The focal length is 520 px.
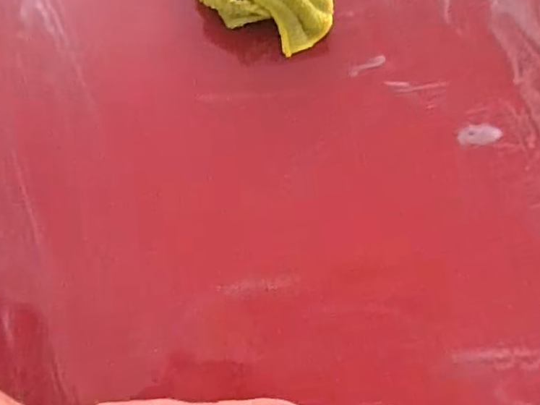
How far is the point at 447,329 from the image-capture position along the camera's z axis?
0.961 feet

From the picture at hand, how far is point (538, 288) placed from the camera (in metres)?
0.297

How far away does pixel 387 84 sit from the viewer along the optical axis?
1.136 feet

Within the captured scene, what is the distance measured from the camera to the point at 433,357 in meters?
0.287

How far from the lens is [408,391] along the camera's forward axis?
0.280m

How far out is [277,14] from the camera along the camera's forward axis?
1.152 ft

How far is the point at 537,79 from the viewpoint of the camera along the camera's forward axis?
1.123 feet

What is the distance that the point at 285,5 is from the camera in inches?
13.49
